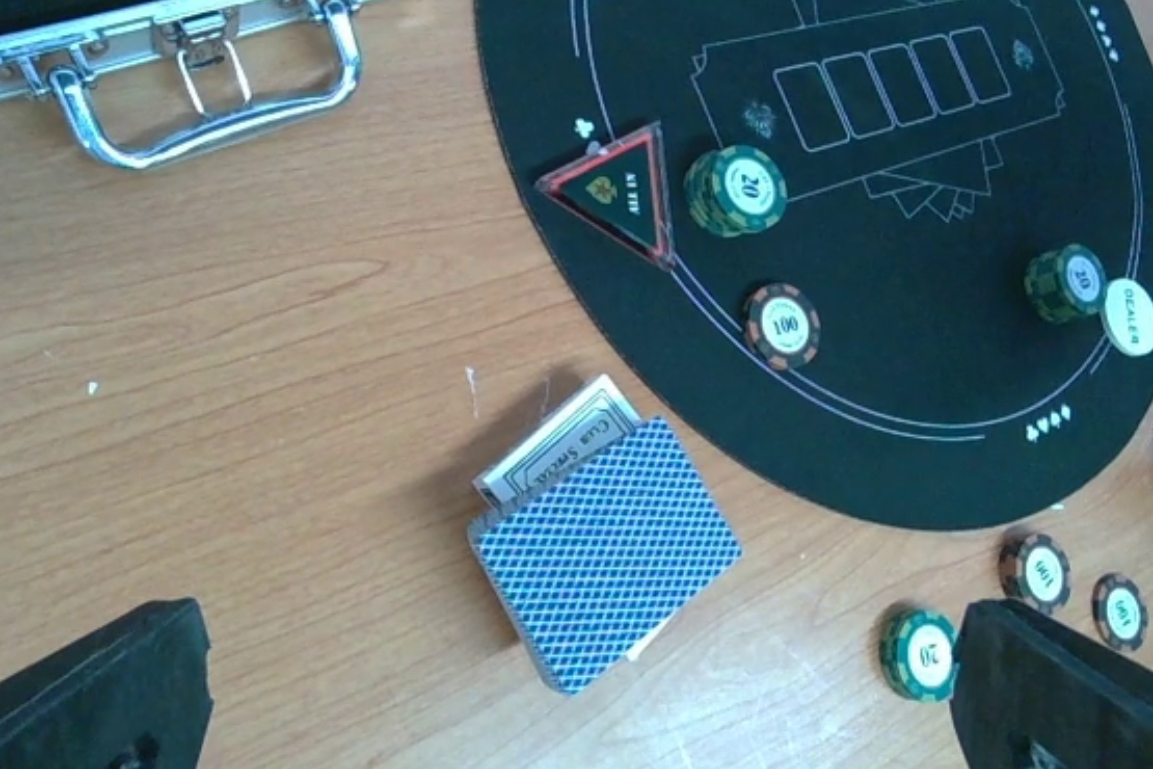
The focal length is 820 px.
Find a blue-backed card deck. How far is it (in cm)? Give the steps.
Location: (591, 558)
Edge pixels: (509, 616), (711, 500)
Apparent size = √((711 - 509)² + (616 - 500)²) = 233 px
Real size ≈ 8.7 cm
Distance from the camera = focal length · real size / apparent size = 820 · 8.7 / 233 = 30.6 cm
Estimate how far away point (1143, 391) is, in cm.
47.9
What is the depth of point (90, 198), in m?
0.277
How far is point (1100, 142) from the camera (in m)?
0.513
